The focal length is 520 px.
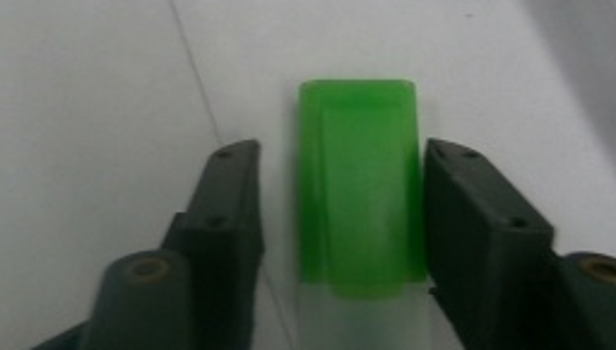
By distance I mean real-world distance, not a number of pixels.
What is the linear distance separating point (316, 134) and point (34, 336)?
70 mm

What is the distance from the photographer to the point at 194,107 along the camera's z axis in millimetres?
114

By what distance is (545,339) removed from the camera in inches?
2.79

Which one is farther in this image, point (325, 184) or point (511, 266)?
point (325, 184)

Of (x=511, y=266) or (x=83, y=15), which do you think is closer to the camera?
(x=511, y=266)

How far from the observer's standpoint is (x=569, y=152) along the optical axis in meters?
0.115

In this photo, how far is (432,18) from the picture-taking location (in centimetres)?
11.9

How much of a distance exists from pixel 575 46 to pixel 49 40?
0.392ft

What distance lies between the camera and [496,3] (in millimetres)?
120

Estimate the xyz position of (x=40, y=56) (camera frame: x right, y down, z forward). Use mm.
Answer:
(-60, -26, 115)

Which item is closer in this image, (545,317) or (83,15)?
(545,317)

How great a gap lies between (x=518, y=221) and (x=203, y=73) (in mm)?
73

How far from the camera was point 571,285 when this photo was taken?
65mm

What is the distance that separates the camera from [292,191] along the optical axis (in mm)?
111

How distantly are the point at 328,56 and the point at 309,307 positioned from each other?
0.055 metres

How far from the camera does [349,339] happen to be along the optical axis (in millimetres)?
94

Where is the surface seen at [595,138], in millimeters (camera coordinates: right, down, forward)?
(63, -8, 116)

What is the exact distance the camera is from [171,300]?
62mm

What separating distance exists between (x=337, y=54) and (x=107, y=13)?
53 mm

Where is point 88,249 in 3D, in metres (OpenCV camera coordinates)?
(-0.046, 0.015, 0.108)

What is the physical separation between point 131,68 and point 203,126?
2.1 cm
